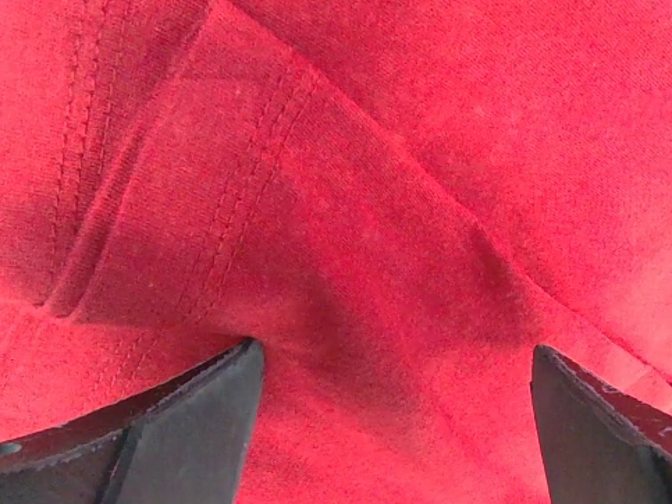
Operator: I need the distance between the fingertips and the red cloth at (x=409, y=169). Use m. Reply in plain English.
Robot: Straight-line range from the fingertips to the red cloth at (x=409, y=169): 0.05 meters.
